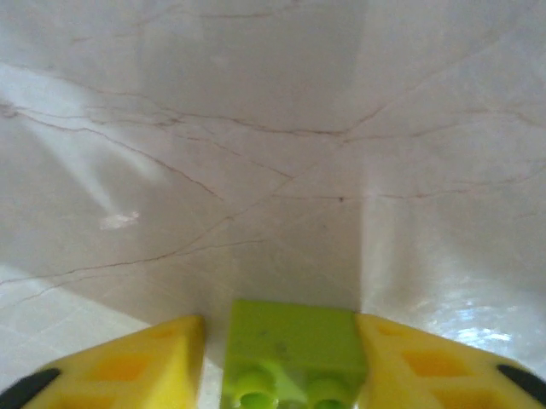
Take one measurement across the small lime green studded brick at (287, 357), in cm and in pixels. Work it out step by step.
Real size ≈ 3.1 cm
Endpoints: (226, 354), (365, 361)
Apparent size = √((365 − 226)² + (361 − 354)²) = 139 px
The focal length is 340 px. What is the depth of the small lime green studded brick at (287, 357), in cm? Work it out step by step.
Distance = focal length × real size ÷ apparent size = 340 × 3.1 ÷ 139 = 7.6 cm
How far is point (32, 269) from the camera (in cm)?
8.3
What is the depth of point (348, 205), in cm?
7.3
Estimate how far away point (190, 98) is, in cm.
6.4
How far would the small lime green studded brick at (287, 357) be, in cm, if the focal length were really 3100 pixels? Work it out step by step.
Distance = focal length × real size ÷ apparent size = 3100 × 3.1 ÷ 139 = 69.1 cm
